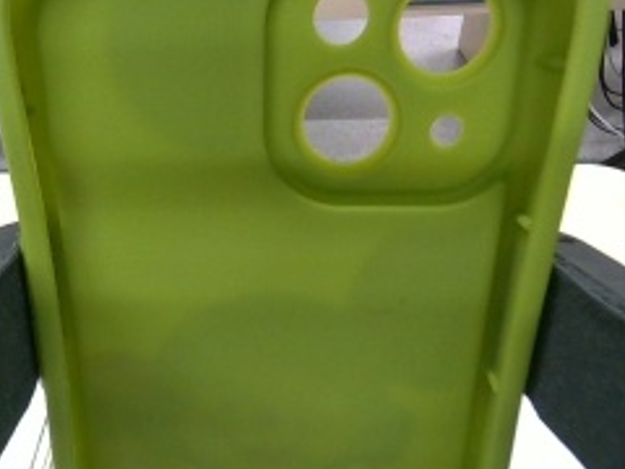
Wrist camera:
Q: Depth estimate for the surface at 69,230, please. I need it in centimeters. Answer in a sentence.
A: In camera coordinates, the surface at 69,230 has a depth of 7.7 cm.
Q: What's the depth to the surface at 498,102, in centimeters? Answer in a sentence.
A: The distance from the camera to the surface at 498,102 comes out to 8.0 cm.
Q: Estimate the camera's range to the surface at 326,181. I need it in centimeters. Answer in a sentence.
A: Looking through the camera, the surface at 326,181 is about 8.0 cm away.
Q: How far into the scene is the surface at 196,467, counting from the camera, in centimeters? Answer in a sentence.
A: From where the picture was taken, the surface at 196,467 is about 9.3 cm away.
